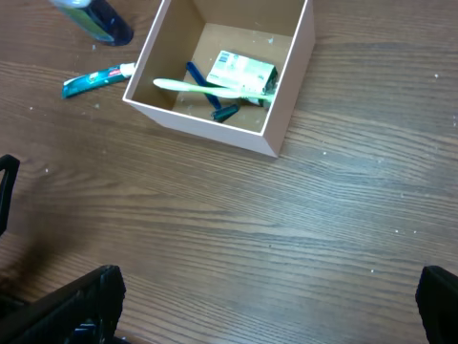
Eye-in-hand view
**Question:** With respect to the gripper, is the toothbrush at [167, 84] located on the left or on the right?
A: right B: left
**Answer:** B: left

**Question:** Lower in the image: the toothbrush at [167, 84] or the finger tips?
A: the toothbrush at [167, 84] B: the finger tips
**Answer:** B: the finger tips

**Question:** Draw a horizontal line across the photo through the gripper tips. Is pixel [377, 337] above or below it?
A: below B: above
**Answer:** A: below

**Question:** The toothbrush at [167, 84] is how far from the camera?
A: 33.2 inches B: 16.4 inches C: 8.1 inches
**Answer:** B: 16.4 inches

